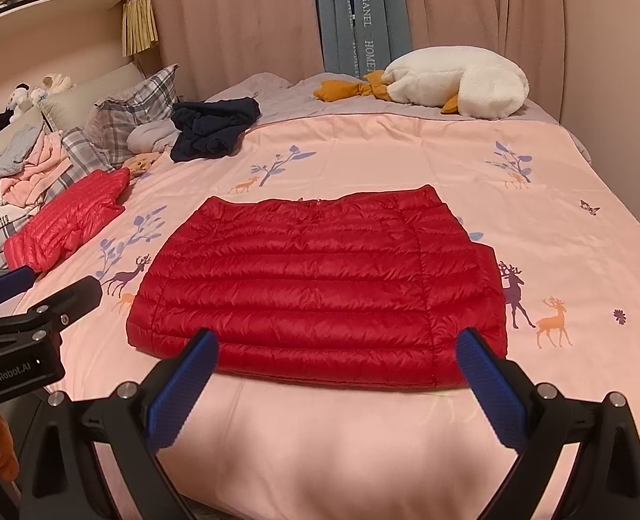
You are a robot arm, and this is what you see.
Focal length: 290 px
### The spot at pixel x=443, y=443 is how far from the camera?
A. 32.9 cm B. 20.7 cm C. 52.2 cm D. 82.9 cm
B. 20.7 cm

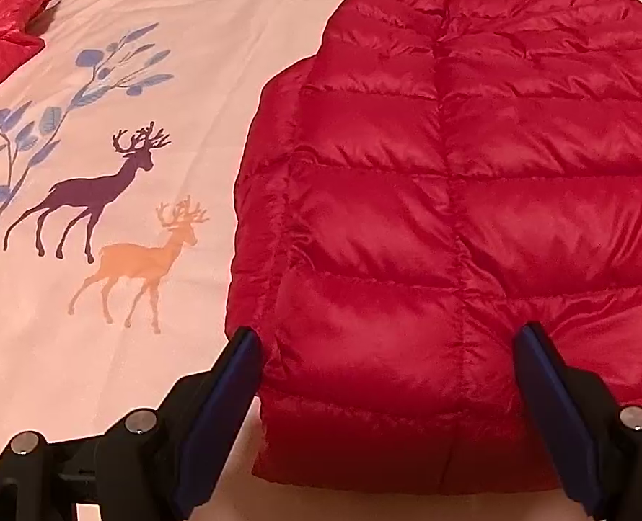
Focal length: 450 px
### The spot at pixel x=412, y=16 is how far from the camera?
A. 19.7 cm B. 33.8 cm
A. 19.7 cm

